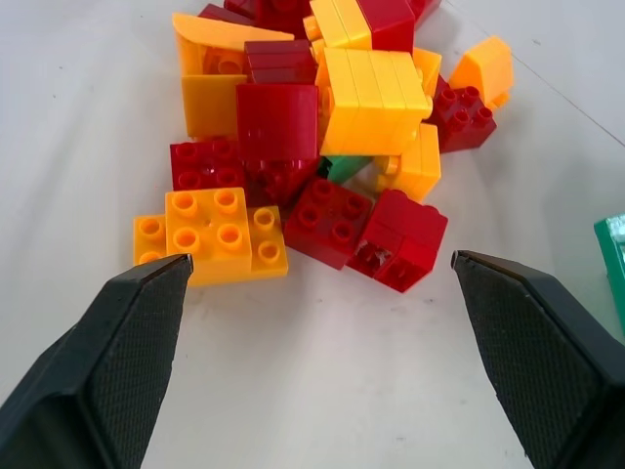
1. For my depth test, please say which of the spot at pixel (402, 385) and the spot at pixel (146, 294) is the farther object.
the spot at pixel (402, 385)
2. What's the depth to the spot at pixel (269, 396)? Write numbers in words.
fifteen centimetres
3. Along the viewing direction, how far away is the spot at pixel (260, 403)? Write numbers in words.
fifteen centimetres
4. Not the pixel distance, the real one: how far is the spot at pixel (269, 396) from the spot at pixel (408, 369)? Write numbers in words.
six centimetres
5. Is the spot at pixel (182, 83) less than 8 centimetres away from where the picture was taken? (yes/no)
no
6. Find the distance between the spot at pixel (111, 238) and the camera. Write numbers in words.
sixteen centimetres
